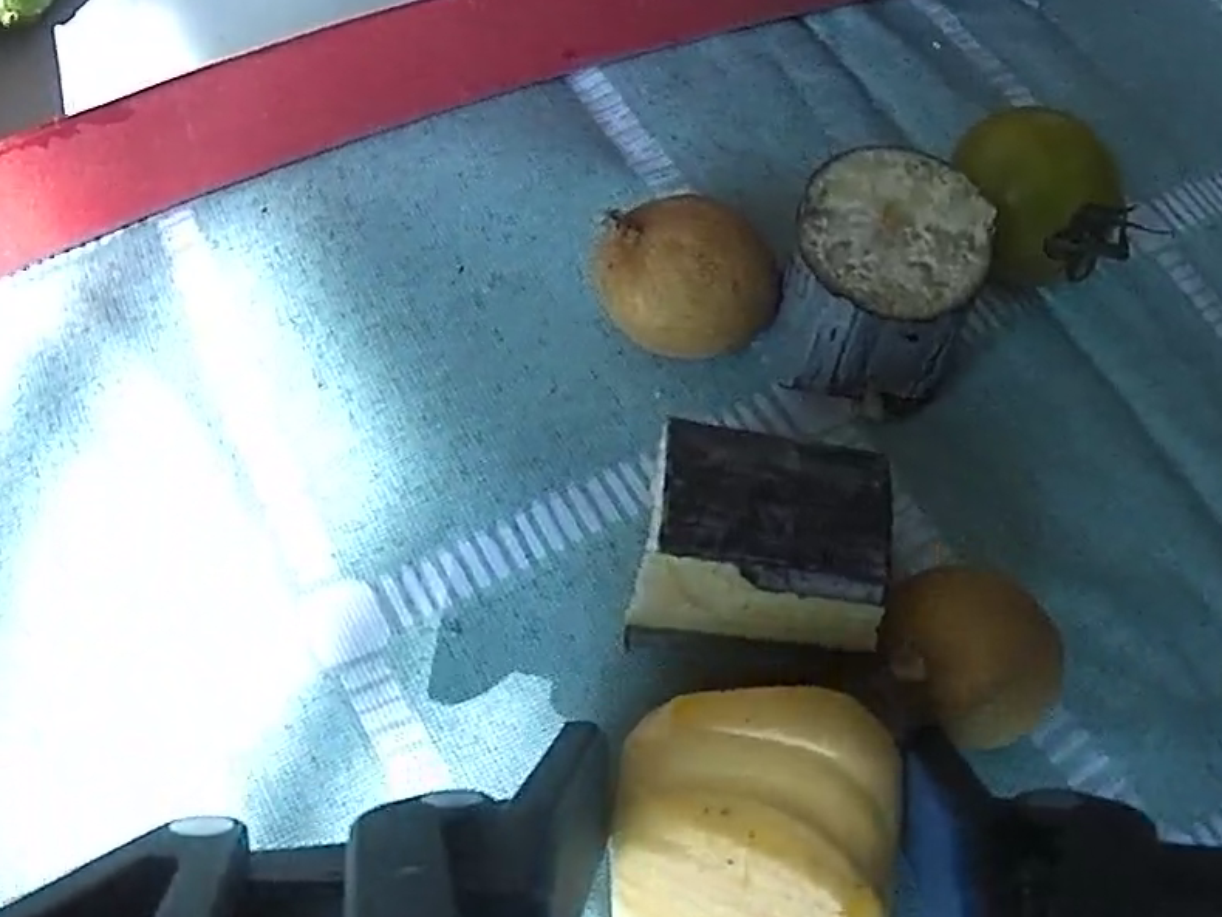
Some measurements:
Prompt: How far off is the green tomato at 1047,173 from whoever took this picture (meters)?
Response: 0.200 m

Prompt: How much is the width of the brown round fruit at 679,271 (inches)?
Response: 1.2 in

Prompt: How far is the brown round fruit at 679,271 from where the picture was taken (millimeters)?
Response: 187 mm

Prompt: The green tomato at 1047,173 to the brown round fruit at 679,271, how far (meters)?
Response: 0.070 m

